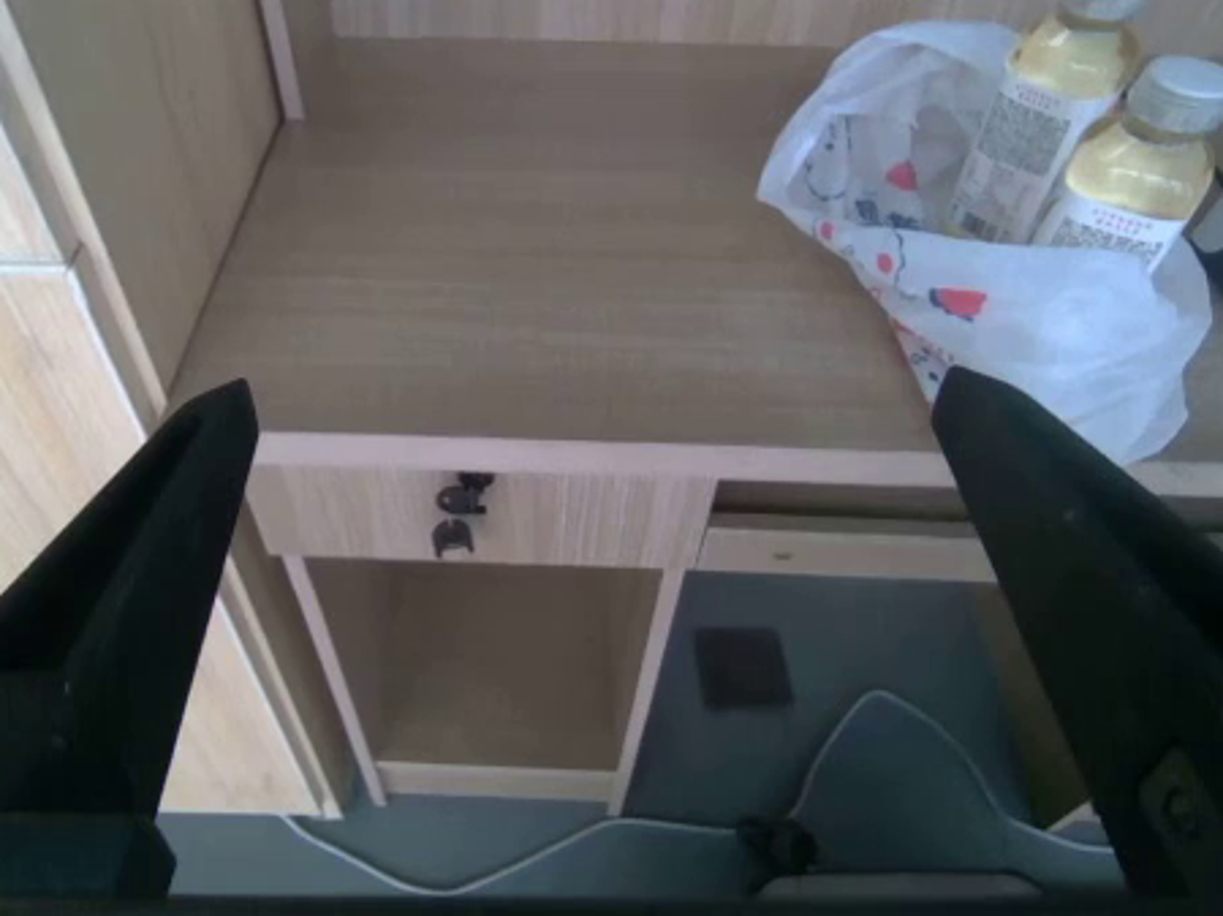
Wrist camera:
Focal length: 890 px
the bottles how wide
57 mm

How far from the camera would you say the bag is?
428 mm

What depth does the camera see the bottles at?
413 mm

